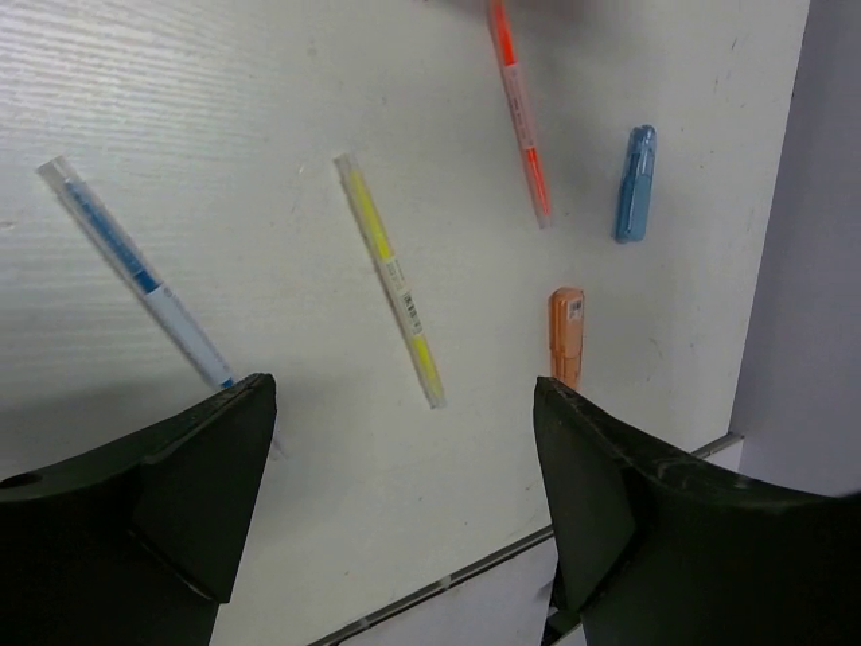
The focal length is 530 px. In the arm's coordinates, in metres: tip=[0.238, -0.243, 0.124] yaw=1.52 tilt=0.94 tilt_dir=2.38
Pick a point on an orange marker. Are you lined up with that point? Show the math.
Orange marker: pixel (567, 302)
Where the gripper would land if it went straight down: (240, 324)
Offset right in the image ≈ 0.221 m
Offset up in the image ≈ -0.014 m (measured parallel to the ground, though from here the point appears above the landing spot)
Image right, in the arm's axes = (cos(yaw), sin(yaw)) = (cos(1.52), sin(1.52)) = (0.051, 0.999)
Image up, in the arm's axes = (-sin(yaw), cos(yaw)) = (-0.999, 0.051)
Move = offset right × image right + offset up × image up = 0.221 × (0.051, 0.999) + (-0.014) × (-0.999, 0.051) = (0.025, 0.220) m
Target = tip + move = (0.238, -0.243) + (0.025, 0.220) = (0.263, -0.023) m
Distance to move = √(0.025² + 0.220²) = 0.221 m
Lined up (within 0.02 m)? 0.221 ≥ 0.02, so no
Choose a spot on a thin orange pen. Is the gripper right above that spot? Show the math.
Thin orange pen: pixel (513, 77)
Where the gripper would land if it went straight down: (240, 324)
Offset right in the image ≈ 0.160 m
Offset up in the image ≈ 0.120 m
Image right, in the arm's axes = (cos(yaw), sin(yaw)) = (cos(1.52), sin(1.52)) = (0.051, 0.999)
Image up, in the arm's axes = (-sin(yaw), cos(yaw)) = (-0.999, 0.051)
Move = offset right × image right + offset up × image up = 0.160 × (0.051, 0.999) + 0.120 × (-0.999, 0.051) = (-0.112, 0.166) m
Target = tip + move = (0.238, -0.243) + (-0.112, 0.166) = (0.126, -0.077) m
Distance to move = √((-0.112)² + 0.166²) = 0.200 m
Lined up (within 0.02 m)? 0.200 ≥ 0.02, so no
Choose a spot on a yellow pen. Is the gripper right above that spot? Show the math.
Yellow pen: pixel (366, 214)
Where the gripper would land if it went straight down: (240, 324)
Offset right in the image ≈ 0.063 m
Offset up in the image ≈ 0.046 m
Image right, in the arm's axes = (cos(yaw), sin(yaw)) = (cos(1.52), sin(1.52)) = (0.051, 0.999)
Image up, in the arm's axes = (-sin(yaw), cos(yaw)) = (-0.999, 0.051)
Move = offset right × image right + offset up × image up = 0.063 × (0.051, 0.999) + 0.046 × (-0.999, 0.051) = (-0.043, 0.065) m
Target = tip + move = (0.238, -0.243) + (-0.043, 0.065) = (0.195, -0.178) m
Distance to move = √((-0.043)² + 0.065²) = 0.078 m
Lined up (within 0.02 m)? 0.078 ≥ 0.02, so no
